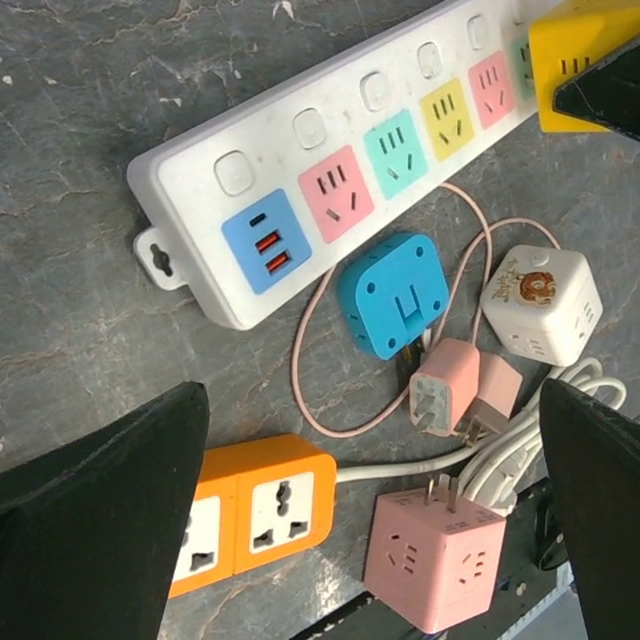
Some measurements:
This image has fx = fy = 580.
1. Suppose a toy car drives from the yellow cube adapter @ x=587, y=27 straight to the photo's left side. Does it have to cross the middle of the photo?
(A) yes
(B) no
(A)
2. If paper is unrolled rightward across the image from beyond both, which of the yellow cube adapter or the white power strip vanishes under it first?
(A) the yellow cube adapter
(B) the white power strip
(B)
